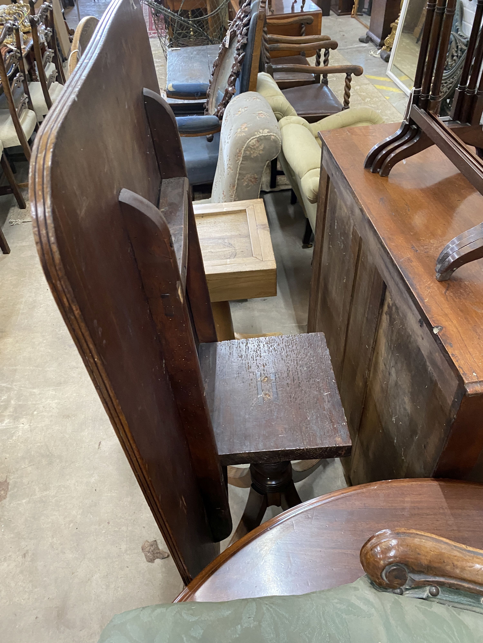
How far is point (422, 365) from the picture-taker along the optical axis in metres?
0.85

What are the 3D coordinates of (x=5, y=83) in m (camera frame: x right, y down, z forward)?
(-1.42, -1.44, 2.65)

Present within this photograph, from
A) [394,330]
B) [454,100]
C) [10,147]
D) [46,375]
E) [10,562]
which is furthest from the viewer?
[10,147]

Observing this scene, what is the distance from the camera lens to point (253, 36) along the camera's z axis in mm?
2182

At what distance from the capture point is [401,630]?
1.25 ft

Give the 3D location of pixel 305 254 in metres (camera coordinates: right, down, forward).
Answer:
(0.39, -0.41, 2.69)

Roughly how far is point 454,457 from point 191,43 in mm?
5324

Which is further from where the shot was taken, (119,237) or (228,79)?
(228,79)

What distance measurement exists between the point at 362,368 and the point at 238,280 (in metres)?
0.57

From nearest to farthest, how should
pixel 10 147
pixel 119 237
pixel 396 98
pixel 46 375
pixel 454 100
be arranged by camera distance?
pixel 119 237 < pixel 454 100 < pixel 46 375 < pixel 10 147 < pixel 396 98

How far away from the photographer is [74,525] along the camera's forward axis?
1.56 metres

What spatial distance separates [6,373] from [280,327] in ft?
4.42

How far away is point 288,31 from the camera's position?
440 centimetres

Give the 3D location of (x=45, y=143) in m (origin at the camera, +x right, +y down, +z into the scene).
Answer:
(-0.16, -0.14, 0.36)

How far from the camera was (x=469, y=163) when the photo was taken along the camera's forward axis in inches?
35.6

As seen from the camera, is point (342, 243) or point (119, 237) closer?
point (119, 237)

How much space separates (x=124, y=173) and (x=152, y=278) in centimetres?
14

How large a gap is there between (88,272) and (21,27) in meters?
4.47

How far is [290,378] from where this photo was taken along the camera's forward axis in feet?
3.54

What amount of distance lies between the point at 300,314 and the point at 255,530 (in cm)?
159

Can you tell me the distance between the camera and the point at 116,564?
146 centimetres

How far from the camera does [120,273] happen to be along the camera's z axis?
503 millimetres

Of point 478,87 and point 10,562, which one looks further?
point 10,562
